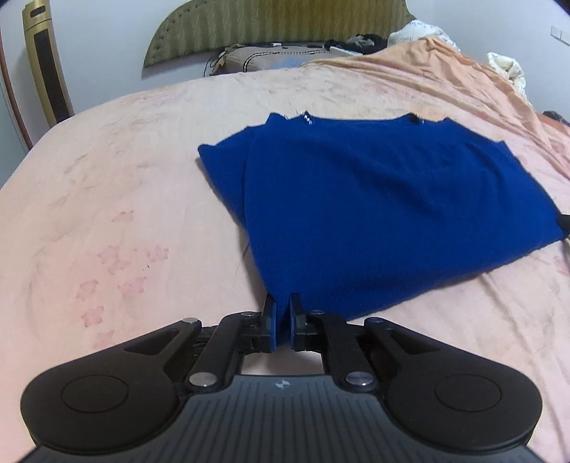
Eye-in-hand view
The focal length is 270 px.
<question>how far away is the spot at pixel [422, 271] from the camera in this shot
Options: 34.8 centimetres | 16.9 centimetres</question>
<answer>16.9 centimetres</answer>
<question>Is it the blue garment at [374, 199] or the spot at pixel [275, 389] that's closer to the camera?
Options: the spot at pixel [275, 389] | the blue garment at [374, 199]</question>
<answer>the spot at pixel [275, 389]</answer>
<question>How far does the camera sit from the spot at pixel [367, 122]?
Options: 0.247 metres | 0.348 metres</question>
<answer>0.348 metres</answer>
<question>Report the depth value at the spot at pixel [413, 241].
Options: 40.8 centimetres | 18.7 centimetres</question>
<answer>18.7 centimetres</answer>
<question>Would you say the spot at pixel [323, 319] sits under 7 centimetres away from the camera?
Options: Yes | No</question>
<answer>No</answer>
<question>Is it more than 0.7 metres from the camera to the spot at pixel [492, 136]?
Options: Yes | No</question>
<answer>No</answer>
